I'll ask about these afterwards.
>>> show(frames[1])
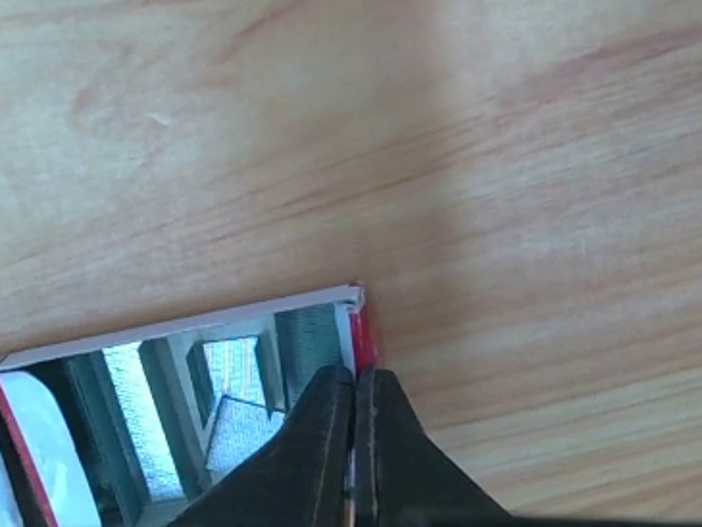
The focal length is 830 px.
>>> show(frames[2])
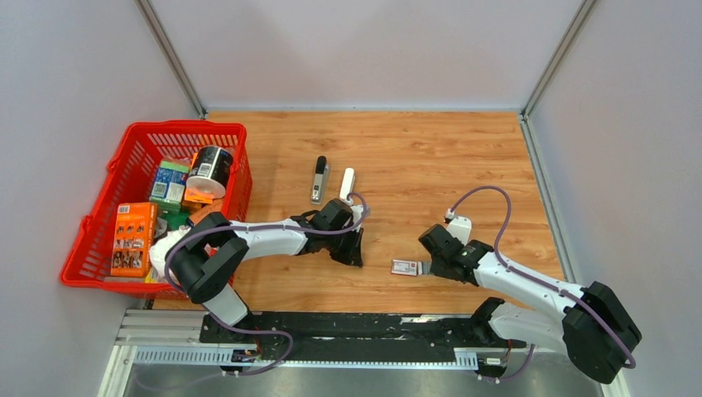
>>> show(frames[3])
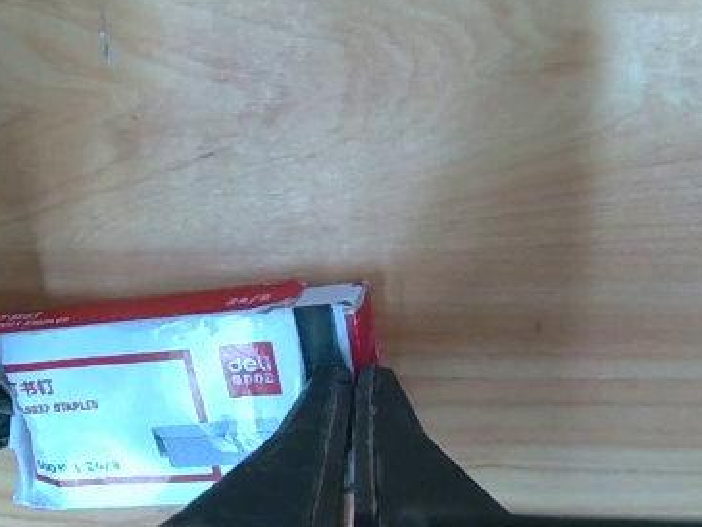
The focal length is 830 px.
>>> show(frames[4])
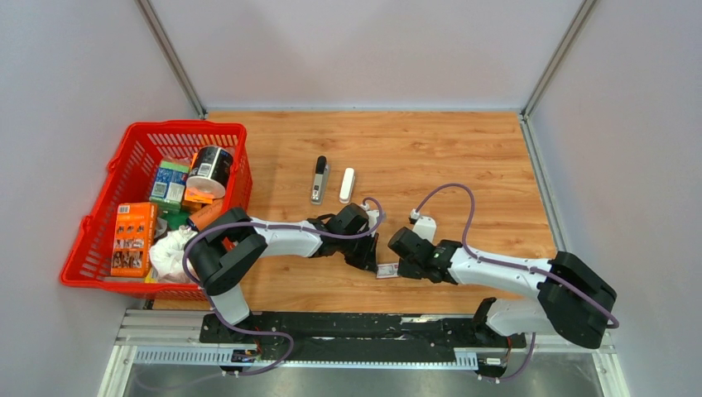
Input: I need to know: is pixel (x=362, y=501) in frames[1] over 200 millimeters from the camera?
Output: No
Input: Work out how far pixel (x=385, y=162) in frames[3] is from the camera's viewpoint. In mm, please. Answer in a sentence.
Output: I'd estimate 137 millimeters.
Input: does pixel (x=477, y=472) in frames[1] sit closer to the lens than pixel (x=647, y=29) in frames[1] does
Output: No
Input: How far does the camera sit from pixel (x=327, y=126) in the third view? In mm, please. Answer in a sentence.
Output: I'd say 137 millimeters.
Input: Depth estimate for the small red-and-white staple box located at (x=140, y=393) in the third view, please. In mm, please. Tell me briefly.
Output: About 151 millimeters.
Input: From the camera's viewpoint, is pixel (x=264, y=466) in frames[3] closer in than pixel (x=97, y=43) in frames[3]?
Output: Yes
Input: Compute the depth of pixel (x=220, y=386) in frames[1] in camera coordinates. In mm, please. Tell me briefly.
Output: Maybe 147 millimeters.
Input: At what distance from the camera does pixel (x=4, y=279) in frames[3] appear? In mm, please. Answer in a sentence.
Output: The depth is 161 millimeters.
